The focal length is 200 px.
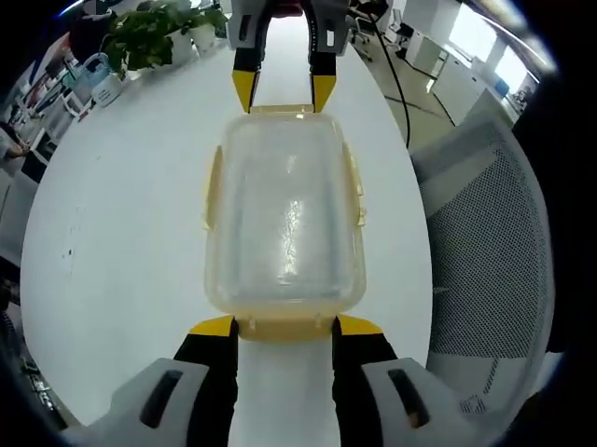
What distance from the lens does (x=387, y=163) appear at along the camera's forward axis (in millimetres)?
257

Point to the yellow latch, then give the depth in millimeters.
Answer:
(284, 328), 109 millimeters

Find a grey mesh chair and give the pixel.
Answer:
(494, 242)

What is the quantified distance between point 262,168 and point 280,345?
0.650 feet

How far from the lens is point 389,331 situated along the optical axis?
18.1 cm

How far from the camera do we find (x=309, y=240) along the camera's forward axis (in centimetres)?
19.1

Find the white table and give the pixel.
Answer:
[121,233]

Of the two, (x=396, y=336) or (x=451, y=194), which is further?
(x=451, y=194)

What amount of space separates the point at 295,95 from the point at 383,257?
0.310 meters

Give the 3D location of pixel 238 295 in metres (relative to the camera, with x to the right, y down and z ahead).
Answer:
(-0.053, 0.065, 0.170)

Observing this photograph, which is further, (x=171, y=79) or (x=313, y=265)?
(x=171, y=79)

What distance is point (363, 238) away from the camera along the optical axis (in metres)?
0.215

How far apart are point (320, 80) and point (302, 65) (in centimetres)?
33.3

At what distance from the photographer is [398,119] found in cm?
142.8

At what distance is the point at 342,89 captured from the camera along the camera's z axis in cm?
32.3

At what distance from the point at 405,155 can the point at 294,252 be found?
9.35 inches

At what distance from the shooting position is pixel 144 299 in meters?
0.182

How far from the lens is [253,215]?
199 millimetres

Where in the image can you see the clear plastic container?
(284, 214)

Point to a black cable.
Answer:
(397, 83)

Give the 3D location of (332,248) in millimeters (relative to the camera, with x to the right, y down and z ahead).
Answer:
(36, 22, 190)

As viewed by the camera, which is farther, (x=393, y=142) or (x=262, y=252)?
(x=393, y=142)
